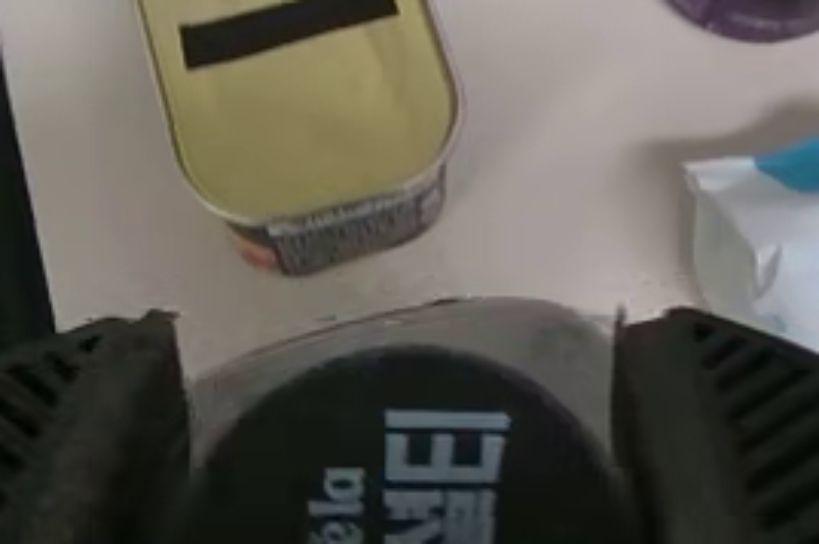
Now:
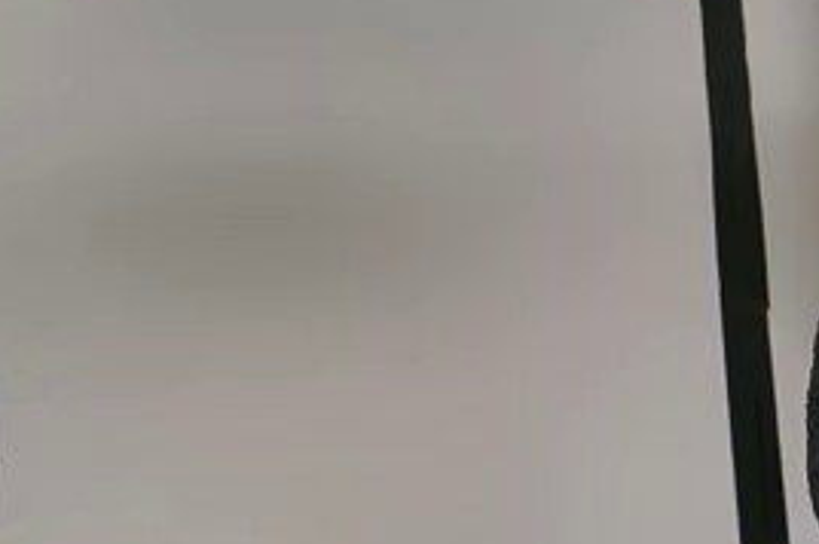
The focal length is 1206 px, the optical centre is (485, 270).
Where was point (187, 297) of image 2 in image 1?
out of view
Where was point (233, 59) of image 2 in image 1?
out of view
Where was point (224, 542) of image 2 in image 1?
out of view
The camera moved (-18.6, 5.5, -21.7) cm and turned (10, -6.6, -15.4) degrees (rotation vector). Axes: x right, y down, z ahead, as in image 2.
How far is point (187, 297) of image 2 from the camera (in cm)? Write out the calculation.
In image 1: out of view, so can't triangulate
Depth by eye ≈ 47.3 cm
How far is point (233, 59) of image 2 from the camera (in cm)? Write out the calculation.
In image 1: out of view, so can't triangulate
Depth by eye ≈ 52.0 cm
